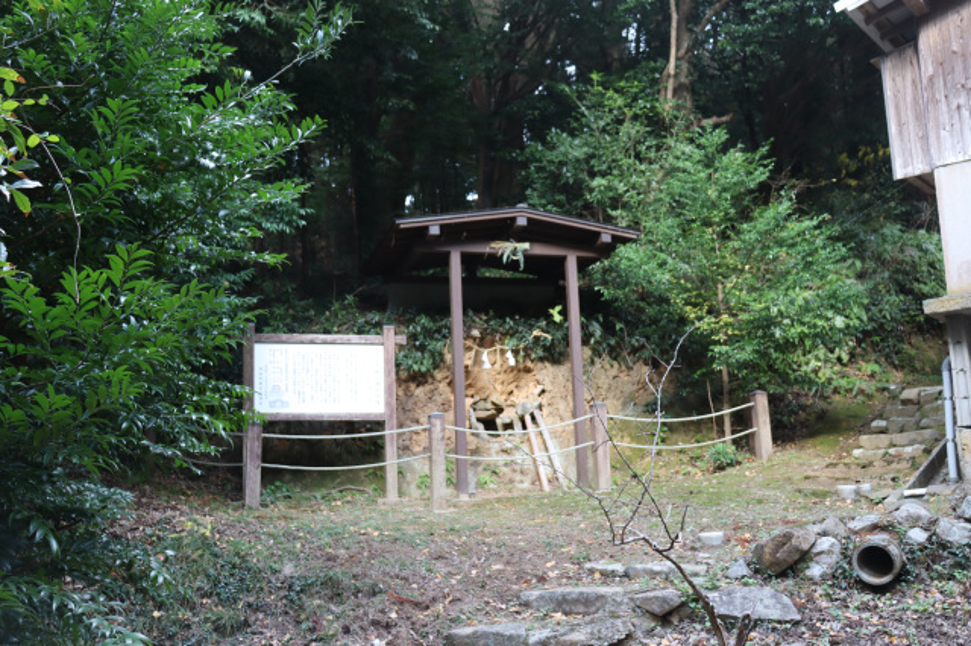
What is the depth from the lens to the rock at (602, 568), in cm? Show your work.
Edge pixels: (583, 567), (625, 570)
Real span across the line of sight ≈ 33.9 cm
Span in pixels = √((625 - 583)² + (570 - 567)²) = 42 px
Focal length ≈ 750 px
Distance = focal length × real span / span in pixels = 750 × 33.9 / 42 = 605.4 cm
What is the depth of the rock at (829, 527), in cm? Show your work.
Edge pixels: (811, 528), (847, 528)
Real span across the line of sight ≈ 29.1 cm
Span in pixels = 847 - 811 = 36 px
Distance = focal length × real span / span in pixels = 750 × 29.1 / 36 = 606.2 cm
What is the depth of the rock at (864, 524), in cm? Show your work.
Edge pixels: (847, 526), (880, 521)
Real span across the line of sight ≈ 26.5 cm
Span in pixels = √((880 - 847)² + (526 - 521)²) = 33 px
Distance = focal length × real span / span in pixels = 750 × 26.5 / 33 = 602.3 cm
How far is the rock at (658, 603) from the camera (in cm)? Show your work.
Edge pixels: (634, 604), (683, 598)
Real span across the line of sight ≈ 35.3 cm
Span in pixels = √((683 - 634)² + (604 - 598)²) = 49 px
Distance = focal length × real span / span in pixels = 750 × 35.3 / 49 = 540.3 cm
